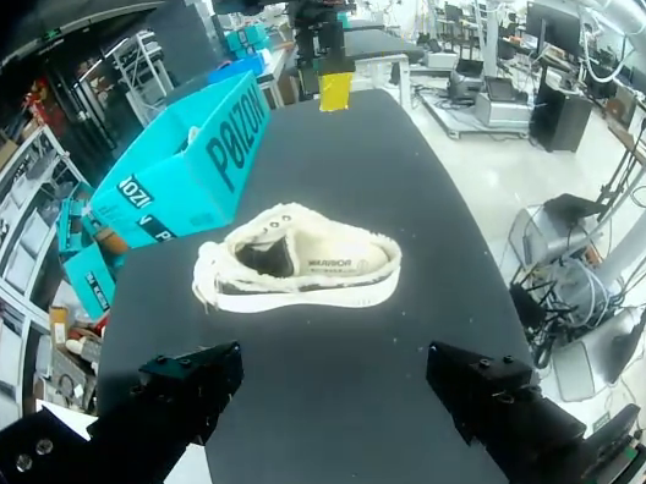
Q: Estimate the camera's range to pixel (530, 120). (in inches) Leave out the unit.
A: 53.4
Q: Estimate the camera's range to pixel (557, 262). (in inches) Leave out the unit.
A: 25.6
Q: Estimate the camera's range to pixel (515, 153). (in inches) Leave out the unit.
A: 55.3
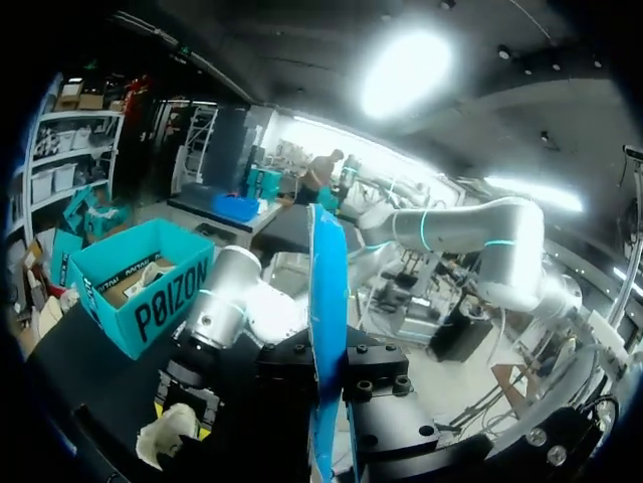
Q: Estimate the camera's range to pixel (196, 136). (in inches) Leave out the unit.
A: 99.8
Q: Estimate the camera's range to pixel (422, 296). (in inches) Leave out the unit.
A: 75.9
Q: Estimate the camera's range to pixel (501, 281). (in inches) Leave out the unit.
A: 9.7
